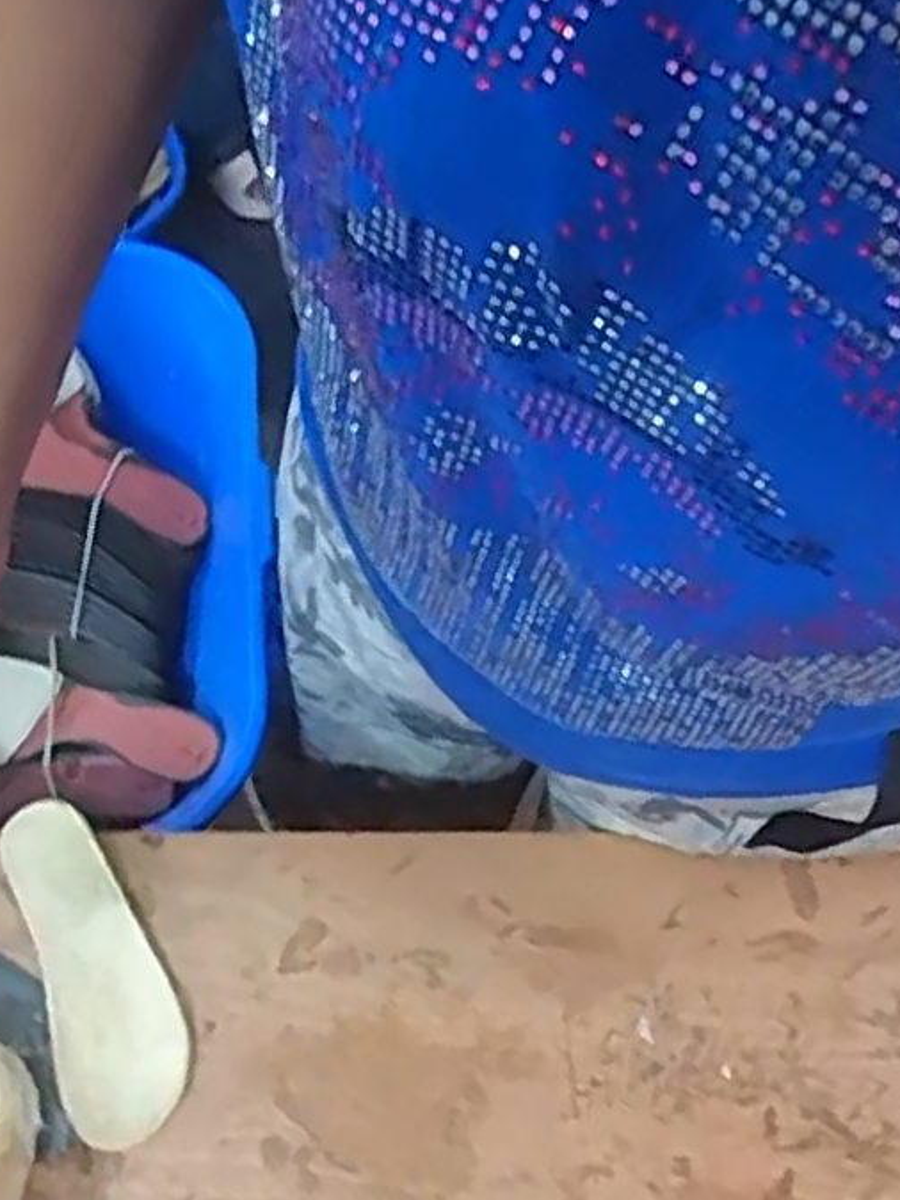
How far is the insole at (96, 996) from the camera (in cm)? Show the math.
Edge pixels: (54, 798), (141, 1144)
Physical span ≈ 18.7 cm
Span in the image = √((141 - 54)² + (1144 - 798)²) = 357 px
Focal length ≈ 1160 px
Depth = focal length × physical span / span in the image = 1160 × 18.7 / 357 = 60.8 cm
